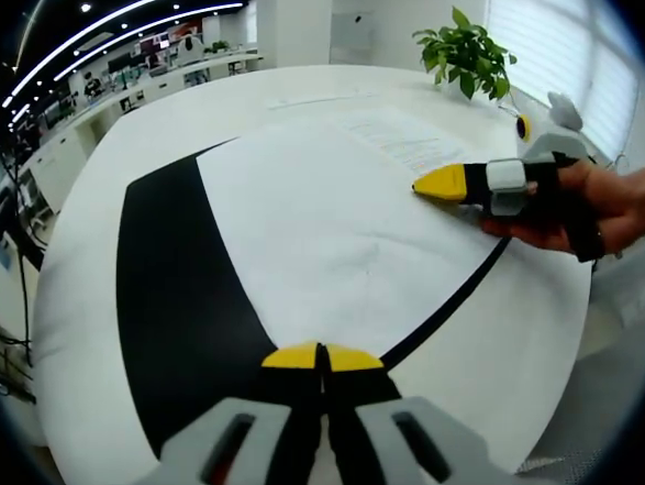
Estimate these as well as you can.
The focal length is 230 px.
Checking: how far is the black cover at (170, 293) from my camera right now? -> 14.0 centimeters
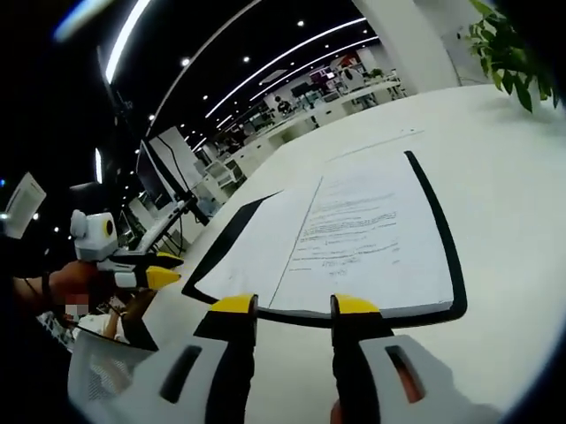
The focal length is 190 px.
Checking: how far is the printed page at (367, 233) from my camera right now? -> 20.6 centimeters
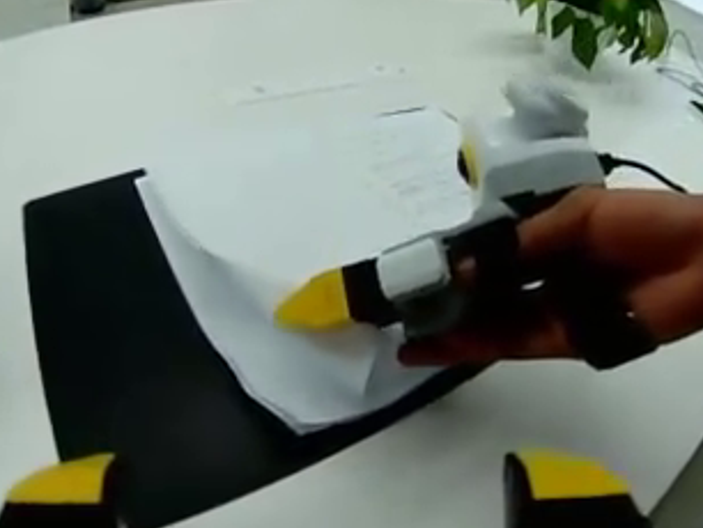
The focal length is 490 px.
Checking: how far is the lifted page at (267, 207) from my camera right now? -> 39.7 centimeters
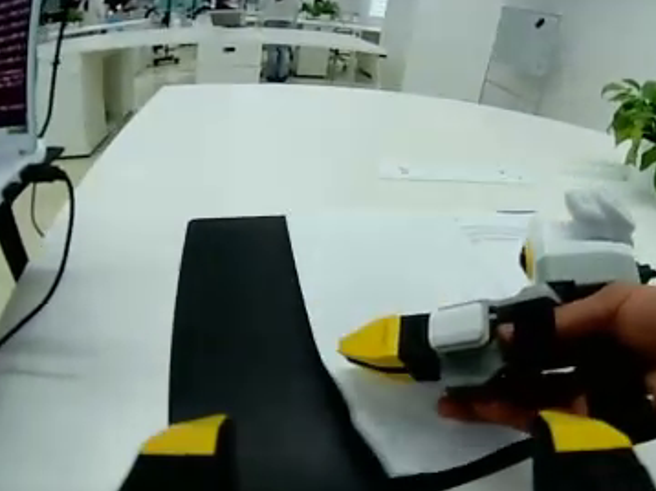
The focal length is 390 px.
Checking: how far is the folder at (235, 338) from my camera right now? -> 29.0 centimeters
